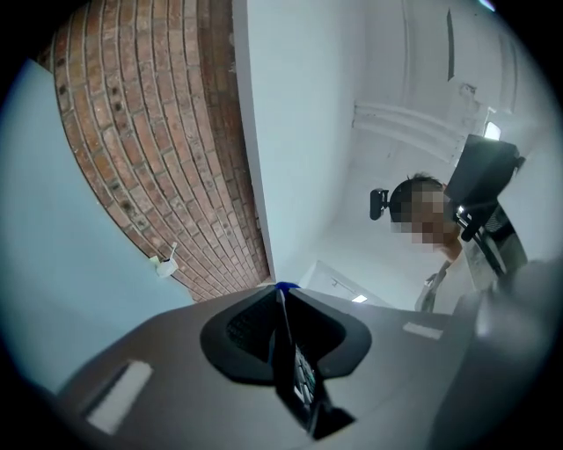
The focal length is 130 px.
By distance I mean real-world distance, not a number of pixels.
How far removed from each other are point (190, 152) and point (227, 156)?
0.184 metres

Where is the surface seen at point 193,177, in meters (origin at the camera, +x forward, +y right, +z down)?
(0.524, -0.402, -0.207)

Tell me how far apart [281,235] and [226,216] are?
0.517 m

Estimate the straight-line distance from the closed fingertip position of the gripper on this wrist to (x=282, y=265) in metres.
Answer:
1.451

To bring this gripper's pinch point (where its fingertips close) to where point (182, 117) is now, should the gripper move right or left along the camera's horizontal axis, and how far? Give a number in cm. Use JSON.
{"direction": "left", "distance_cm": 39.2}

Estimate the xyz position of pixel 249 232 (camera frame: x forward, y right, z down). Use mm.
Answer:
(1017, -249, 72)

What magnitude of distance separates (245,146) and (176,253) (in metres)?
0.681

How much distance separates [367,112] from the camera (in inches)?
41.55

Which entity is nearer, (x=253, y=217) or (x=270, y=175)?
(x=270, y=175)

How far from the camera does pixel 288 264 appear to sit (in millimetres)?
1612

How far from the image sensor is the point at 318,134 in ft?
2.843

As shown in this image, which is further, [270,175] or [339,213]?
[339,213]

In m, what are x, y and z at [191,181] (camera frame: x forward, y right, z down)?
(0.526, -0.411, -0.192)

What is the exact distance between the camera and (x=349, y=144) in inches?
57.90

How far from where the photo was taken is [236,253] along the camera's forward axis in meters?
1.008

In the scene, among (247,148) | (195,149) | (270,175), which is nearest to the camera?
(195,149)

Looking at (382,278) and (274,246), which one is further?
(382,278)

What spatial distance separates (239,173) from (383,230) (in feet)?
7.936

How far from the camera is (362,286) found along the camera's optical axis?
1.609m

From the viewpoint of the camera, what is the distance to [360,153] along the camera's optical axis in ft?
5.264

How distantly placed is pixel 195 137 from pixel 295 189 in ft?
2.284

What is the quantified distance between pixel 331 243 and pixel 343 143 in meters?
1.531

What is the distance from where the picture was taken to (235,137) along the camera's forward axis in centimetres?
57.8

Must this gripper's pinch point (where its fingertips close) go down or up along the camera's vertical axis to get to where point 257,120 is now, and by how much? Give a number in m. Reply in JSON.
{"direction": "up", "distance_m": 0.488}

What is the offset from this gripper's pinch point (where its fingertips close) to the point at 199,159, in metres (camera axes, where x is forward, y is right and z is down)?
(0.396, -0.375, -0.339)

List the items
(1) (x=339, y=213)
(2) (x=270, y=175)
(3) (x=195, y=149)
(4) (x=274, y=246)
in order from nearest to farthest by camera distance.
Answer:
(3) (x=195, y=149)
(2) (x=270, y=175)
(4) (x=274, y=246)
(1) (x=339, y=213)

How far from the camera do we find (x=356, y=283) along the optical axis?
166.1 cm
